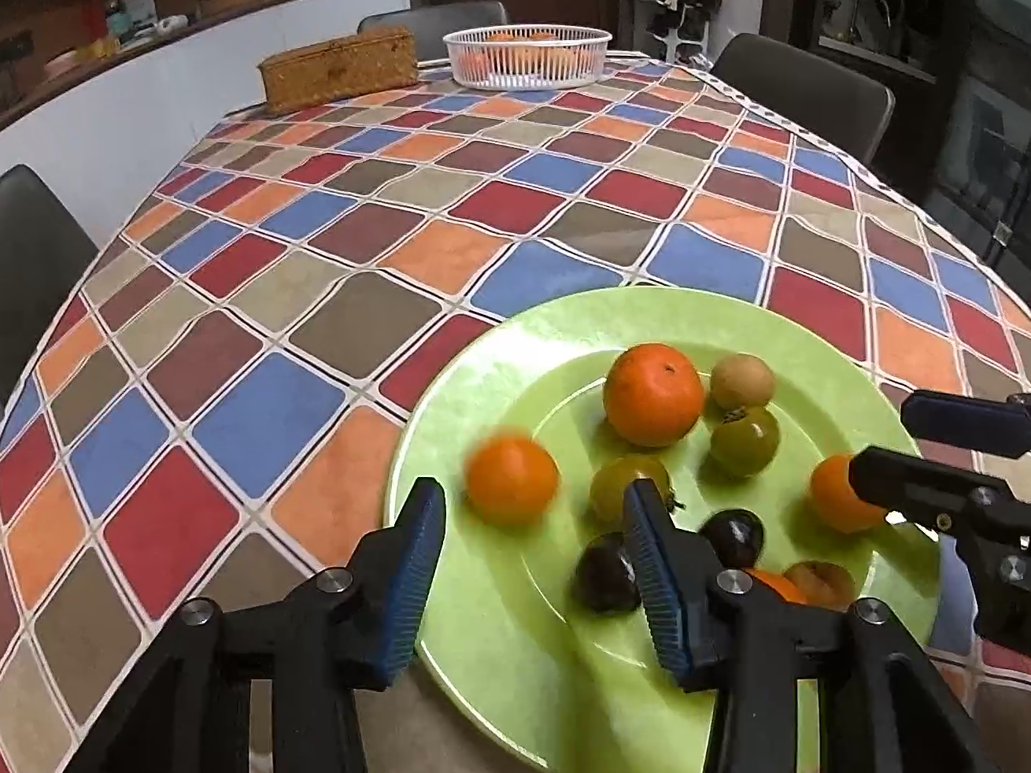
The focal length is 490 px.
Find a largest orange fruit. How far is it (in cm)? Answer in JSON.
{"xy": [655, 395], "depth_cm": 17.2}
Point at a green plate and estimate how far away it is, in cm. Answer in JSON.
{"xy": [567, 686], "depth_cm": 12.1}
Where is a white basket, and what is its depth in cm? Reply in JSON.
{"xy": [563, 57], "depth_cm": 57.5}
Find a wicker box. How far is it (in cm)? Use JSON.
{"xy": [371, 61], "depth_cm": 61.5}
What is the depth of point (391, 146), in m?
0.45
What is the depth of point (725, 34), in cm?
153.6
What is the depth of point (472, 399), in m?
0.19
